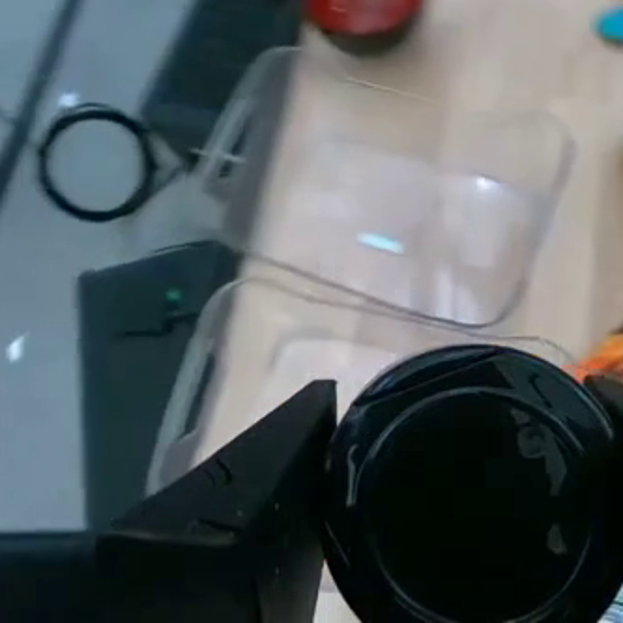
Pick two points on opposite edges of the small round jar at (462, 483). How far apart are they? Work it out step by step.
True span ≈ 3.8 cm
Edge pixels: (328, 483), (610, 483)
Span in the image = 610 - 328 = 282 px
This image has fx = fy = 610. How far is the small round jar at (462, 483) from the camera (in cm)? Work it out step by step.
Depth = focal length * true span / span in the image = 610 * 3.8 / 282 = 8.2 cm
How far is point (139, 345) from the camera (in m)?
0.905
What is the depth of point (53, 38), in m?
1.725
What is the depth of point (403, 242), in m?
0.529
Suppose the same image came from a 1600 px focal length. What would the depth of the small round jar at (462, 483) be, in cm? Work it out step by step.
Depth = focal length * true span / span in the image = 1600 * 3.8 / 282 = 21.6 cm
